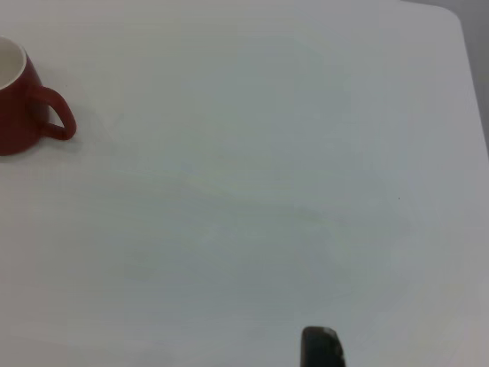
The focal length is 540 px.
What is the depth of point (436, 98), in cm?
64.4
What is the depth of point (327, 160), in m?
0.585
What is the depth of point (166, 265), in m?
0.507
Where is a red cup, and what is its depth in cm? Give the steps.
Pixel: (2, 102)
Opposite edges: (15, 42), (15, 153)
Apparent size = 153 - 42 = 111 px
True size: about 10.7 cm
Depth = focal length * true size / apparent size = 540 * 10.7 / 111 = 52.1 cm
